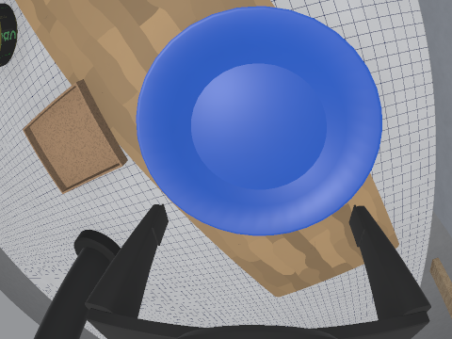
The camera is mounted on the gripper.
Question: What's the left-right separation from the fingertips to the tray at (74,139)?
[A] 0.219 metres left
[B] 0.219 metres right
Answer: [A] 0.219 metres left

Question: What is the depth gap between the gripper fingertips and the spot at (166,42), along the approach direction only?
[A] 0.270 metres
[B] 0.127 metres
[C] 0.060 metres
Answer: [B] 0.127 metres

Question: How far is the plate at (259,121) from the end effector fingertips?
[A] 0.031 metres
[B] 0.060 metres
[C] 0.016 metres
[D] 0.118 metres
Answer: [D] 0.118 metres

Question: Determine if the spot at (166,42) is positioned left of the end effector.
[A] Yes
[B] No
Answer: [A] Yes

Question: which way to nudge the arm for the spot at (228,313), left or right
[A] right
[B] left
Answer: [B] left

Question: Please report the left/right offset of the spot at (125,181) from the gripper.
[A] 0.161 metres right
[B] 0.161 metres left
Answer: [B] 0.161 metres left

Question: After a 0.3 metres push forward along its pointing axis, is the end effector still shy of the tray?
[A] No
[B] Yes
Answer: [A] No

